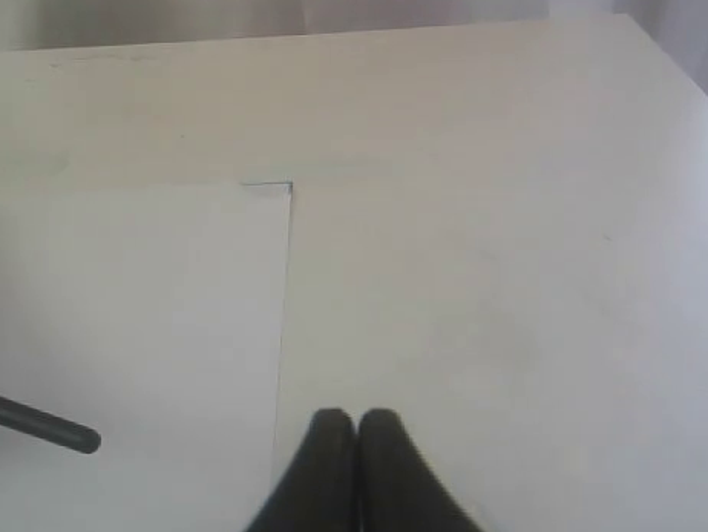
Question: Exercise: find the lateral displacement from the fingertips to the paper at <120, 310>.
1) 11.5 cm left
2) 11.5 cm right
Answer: 1) 11.5 cm left

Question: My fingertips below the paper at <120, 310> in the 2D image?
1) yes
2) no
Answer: 1) yes

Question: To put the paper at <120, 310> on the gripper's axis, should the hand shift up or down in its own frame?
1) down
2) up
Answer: 1) down

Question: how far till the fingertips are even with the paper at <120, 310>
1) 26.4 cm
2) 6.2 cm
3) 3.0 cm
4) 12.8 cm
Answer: 1) 26.4 cm

